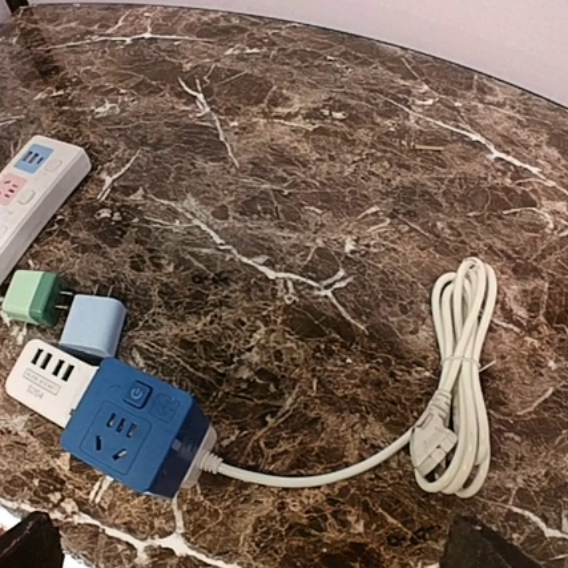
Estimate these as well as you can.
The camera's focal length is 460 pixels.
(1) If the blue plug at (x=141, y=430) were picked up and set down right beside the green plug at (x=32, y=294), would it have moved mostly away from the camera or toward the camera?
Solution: away from the camera
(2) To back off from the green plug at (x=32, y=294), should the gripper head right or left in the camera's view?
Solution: right
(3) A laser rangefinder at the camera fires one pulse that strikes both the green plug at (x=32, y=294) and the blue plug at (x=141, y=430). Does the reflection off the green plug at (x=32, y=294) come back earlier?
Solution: no
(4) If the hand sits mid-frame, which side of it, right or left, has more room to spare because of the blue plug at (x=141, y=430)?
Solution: right
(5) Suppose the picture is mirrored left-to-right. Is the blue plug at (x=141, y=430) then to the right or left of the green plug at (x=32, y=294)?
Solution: left
